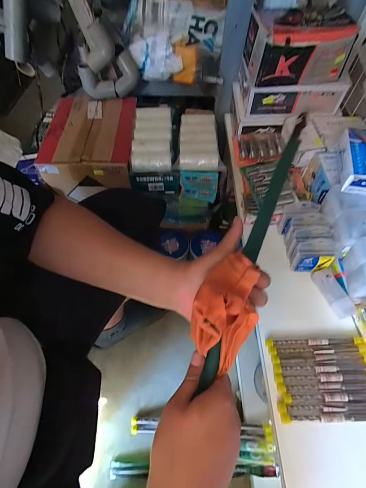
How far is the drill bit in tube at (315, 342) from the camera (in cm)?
43.6
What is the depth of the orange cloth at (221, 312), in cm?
27.3
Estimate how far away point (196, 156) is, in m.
0.634
